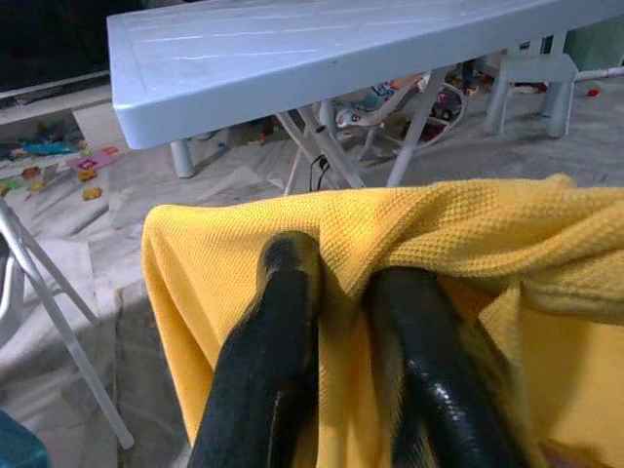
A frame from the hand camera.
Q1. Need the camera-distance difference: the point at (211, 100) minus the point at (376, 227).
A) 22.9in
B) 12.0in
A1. B) 12.0in

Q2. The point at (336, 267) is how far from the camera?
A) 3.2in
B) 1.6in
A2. A) 3.2in

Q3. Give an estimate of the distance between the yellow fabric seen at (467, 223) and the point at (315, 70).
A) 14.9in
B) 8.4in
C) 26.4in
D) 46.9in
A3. A) 14.9in

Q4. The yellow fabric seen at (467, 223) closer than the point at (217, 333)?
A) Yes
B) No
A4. A) Yes

